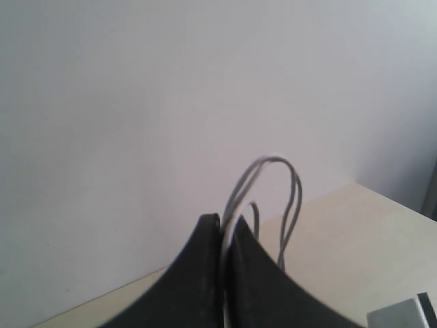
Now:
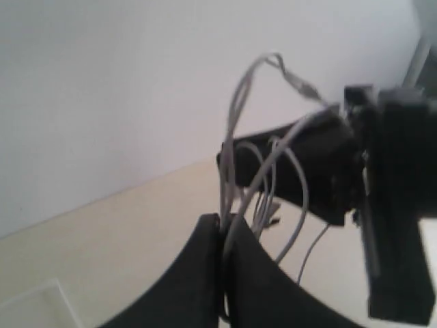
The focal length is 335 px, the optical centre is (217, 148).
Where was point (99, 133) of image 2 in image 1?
[143, 211]
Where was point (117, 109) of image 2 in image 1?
[160, 188]
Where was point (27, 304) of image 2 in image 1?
out of view
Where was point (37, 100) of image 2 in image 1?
[91, 186]
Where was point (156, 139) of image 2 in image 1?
[194, 214]
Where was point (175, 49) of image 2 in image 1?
[214, 132]
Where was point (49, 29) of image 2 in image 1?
[106, 126]
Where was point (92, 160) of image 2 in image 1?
[135, 237]
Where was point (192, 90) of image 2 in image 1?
[229, 166]
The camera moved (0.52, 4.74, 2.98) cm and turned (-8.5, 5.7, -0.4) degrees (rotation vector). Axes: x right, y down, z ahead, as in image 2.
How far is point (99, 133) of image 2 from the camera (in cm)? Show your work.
In image 1: (143, 211)
Lens distortion: small
With the camera's turn undone = (143, 211) rotated by (8.5, -5.7, 0.4) degrees = (108, 161)
Parallax in y = 161 - 133 = 28 px
Pixels from centre = 161 - 148 = 13 px
Depth = (focal length * move down - pixels from centre * move ahead) / parallax = (335 * 4.74 - 13 * 2.98) / 28 = (1587.9 - 38.74) / 28 = 1549.16 / 28 = 55.3 cm
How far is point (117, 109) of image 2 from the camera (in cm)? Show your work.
In image 1: (160, 188)
Lens distortion: small
With the camera's turn undone = (160, 188) rotated by (8.5, -5.7, 0.4) degrees = (125, 138)
Parallax in y = 138 - 109 = 29 px
Pixels from centre = 138 - 148 = -10 px
Depth = (focal length * move down - pixels from centre * move ahead) / parallax = (335 * 4.74 - (-10) * 2.98) / 29 = (1587.9 - (-29.8)) / 29 = 1617.7 / 29 = 55.8 cm
